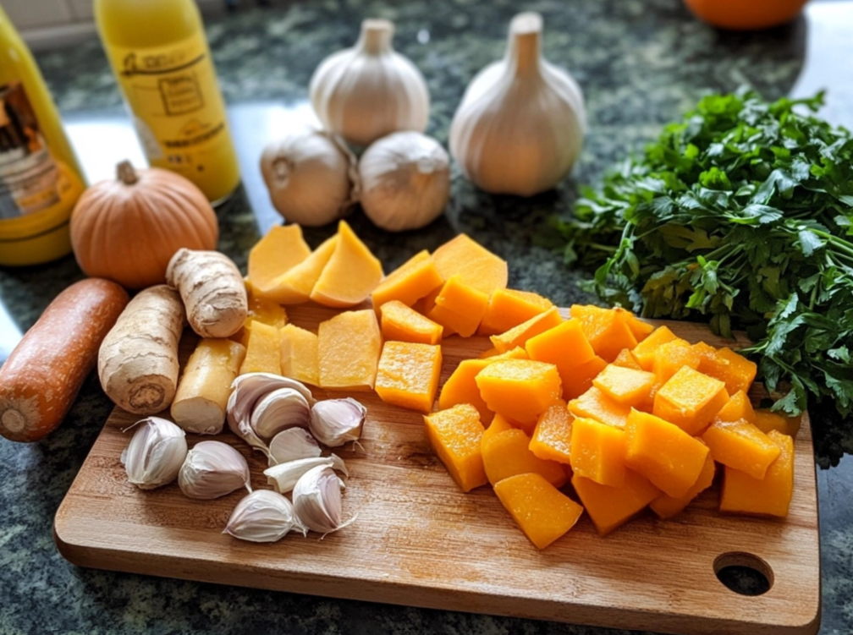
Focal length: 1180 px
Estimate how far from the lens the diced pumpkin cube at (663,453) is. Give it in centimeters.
Around 40.9 cm
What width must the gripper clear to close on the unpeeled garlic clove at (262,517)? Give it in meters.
Around 0.019 m
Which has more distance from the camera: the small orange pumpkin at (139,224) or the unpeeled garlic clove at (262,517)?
The small orange pumpkin
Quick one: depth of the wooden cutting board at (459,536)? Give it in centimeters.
Around 42.3 cm
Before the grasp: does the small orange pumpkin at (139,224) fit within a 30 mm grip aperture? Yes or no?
No
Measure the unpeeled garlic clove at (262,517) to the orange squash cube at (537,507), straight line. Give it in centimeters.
Around 9.8 cm
